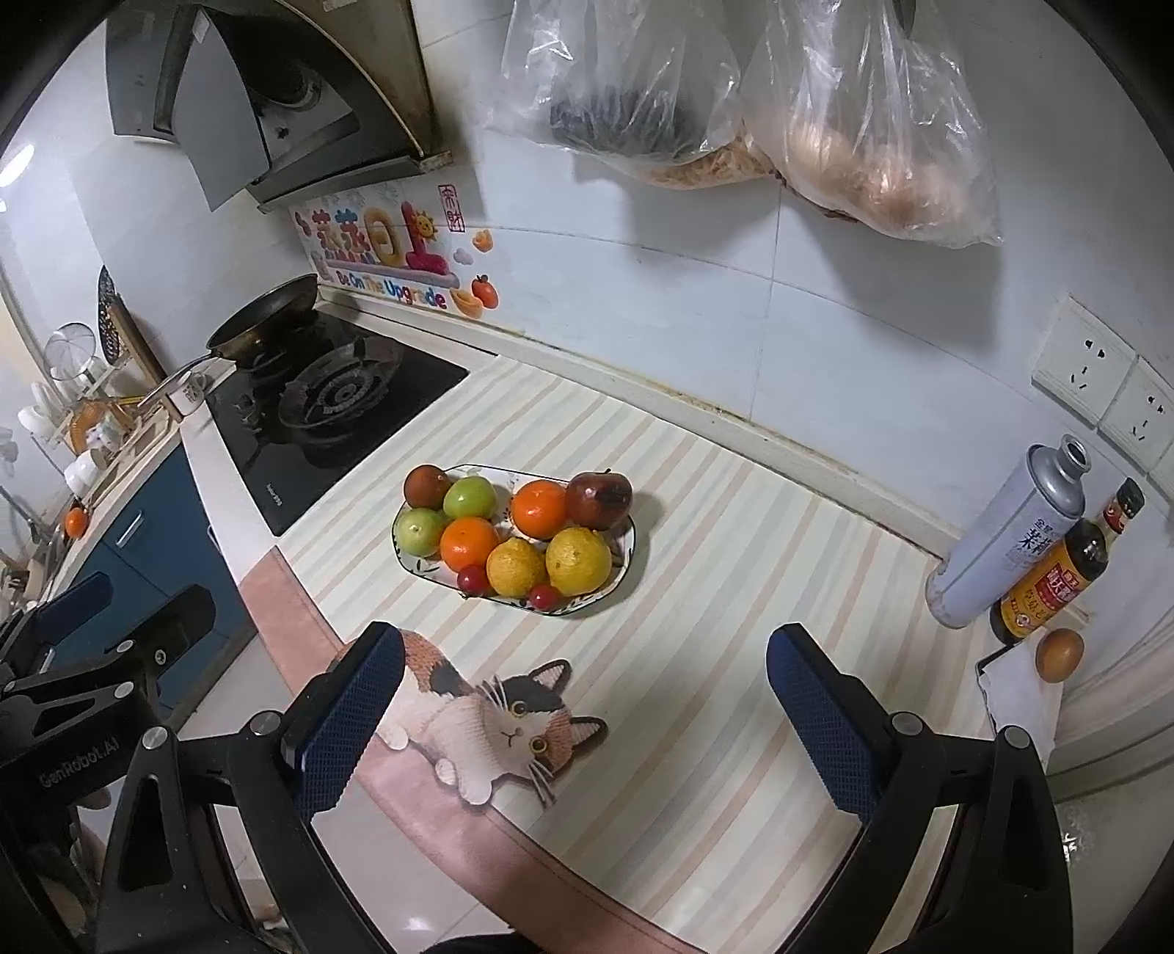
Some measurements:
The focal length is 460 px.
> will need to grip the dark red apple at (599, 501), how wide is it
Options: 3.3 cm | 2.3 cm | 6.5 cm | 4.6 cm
6.5 cm
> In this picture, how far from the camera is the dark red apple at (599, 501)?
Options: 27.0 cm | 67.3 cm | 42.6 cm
42.6 cm
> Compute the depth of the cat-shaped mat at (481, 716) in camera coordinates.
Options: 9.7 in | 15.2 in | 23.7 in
15.2 in
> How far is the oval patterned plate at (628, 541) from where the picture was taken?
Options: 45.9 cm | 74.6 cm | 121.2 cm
45.9 cm
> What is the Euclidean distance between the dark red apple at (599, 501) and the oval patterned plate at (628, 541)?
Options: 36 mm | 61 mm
61 mm
